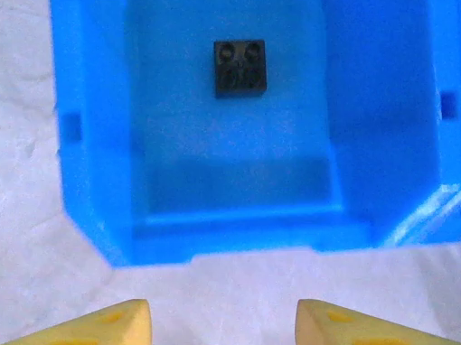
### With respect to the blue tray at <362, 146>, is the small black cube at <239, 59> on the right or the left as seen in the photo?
left

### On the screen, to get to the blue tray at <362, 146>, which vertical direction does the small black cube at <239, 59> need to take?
down

